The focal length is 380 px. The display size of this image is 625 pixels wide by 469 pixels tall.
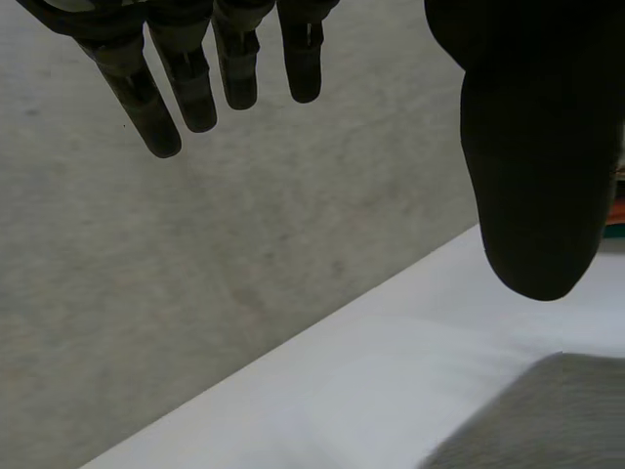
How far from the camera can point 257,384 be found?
557 millimetres

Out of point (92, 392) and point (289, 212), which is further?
point (289, 212)

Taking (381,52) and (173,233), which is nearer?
(173,233)

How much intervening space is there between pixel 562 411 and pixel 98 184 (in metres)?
0.62

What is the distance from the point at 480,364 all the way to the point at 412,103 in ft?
2.01

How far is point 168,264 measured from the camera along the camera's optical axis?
0.61 metres

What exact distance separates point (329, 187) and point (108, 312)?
429mm

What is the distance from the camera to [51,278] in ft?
1.78

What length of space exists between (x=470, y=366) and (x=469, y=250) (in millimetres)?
386

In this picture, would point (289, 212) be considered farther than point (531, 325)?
Yes

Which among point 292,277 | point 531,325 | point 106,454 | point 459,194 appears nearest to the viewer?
point 531,325

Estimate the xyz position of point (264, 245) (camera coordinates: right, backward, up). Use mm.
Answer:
(-87, -676, -14)

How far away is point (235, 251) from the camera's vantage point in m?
0.66

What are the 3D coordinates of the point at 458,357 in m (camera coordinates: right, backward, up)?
(0.155, -0.407, -0.127)

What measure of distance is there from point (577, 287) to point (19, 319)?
0.72 metres

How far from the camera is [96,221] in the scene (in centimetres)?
56.9

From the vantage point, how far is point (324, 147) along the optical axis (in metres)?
0.73

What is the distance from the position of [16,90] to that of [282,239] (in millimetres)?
448

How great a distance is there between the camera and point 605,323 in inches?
14.16

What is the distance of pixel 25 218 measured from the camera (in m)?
0.53

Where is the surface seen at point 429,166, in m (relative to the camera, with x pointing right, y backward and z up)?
(0.253, -0.837, 0.156)

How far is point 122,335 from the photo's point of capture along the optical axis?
22.72 inches

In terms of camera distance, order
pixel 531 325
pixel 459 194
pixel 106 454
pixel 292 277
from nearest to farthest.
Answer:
pixel 531 325 → pixel 106 454 → pixel 292 277 → pixel 459 194
